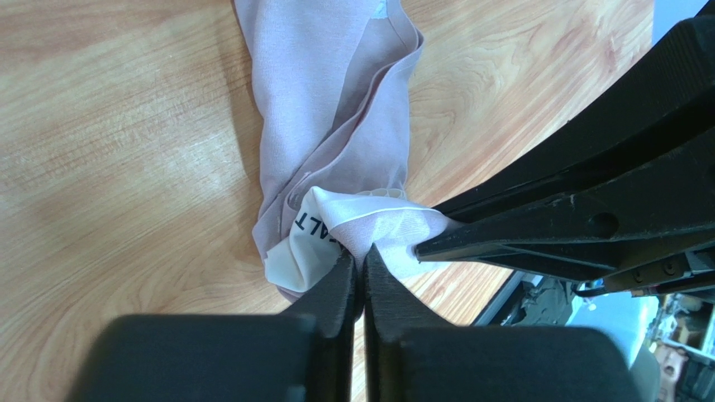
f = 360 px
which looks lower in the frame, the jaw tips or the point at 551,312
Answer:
The point at 551,312.
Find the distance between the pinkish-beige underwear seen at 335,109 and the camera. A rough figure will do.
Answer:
17 cm.
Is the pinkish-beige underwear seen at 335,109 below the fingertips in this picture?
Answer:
No.
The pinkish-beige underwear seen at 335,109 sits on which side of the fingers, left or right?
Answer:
Left.
